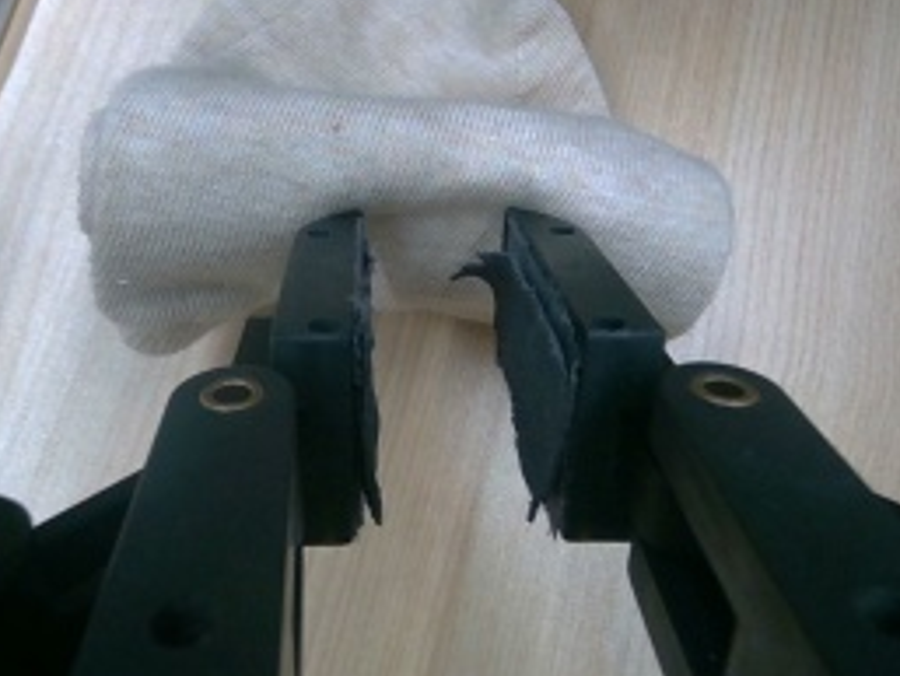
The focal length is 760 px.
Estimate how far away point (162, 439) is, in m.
0.068
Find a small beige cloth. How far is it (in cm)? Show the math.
Pixel: (271, 127)
Opposite edges: (86, 143), (614, 122)
Size in pixels = sqrt((614 - 86)^2 + (143 - 122)^2) = 528 px
Physical size: about 7.0 cm
Depth = focal length * physical size / size in pixels = 760 * 7.0 / 528 = 10.1 cm
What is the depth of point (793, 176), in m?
0.152
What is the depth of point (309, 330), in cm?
7.8
